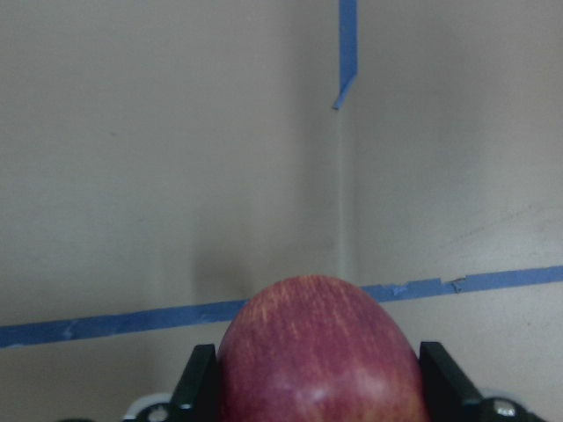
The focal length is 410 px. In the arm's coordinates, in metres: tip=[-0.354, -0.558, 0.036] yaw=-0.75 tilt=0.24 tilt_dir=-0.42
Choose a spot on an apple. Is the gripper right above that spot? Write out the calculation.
Apple: at (311, 352)
Going straight down, the gripper lands at: (315, 358)
Error right in the picture ≈ -0.005 m
Error up in the picture ≈ 0.008 m
Picture right, in the arm's axes = (cos(yaw), sin(yaw)) = (cos(-0.75), sin(-0.75)) = (0.732, -0.682)
Picture up, in the arm's axes = (-sin(yaw), cos(yaw)) = (0.682, 0.732)
Move = error right × picture right + error up × picture up = -0.005 × (0.732, -0.682) + 0.008 × (0.682, 0.732) = (0.002, 0.009) m
New position = tip + move = (-0.354, -0.558) + (0.002, 0.009) = (-0.352, -0.549) m
Length of the move = √(0.002² + 0.009²) = 0.009 m
Lined up (within 0.02 m)? 0.009 < 0.02, so yes
